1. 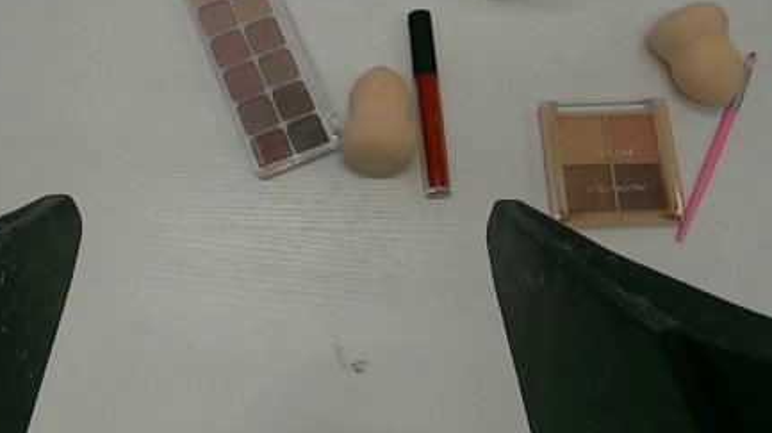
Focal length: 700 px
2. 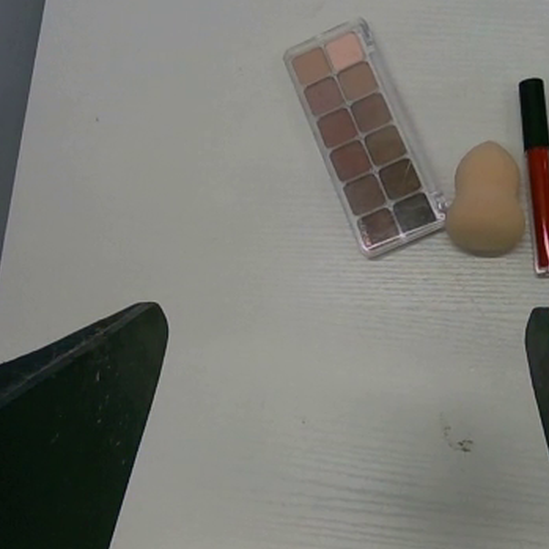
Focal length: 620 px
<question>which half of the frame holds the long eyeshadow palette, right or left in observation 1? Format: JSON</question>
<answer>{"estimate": "left"}</answer>
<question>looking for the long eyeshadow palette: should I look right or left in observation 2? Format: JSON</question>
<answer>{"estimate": "right"}</answer>
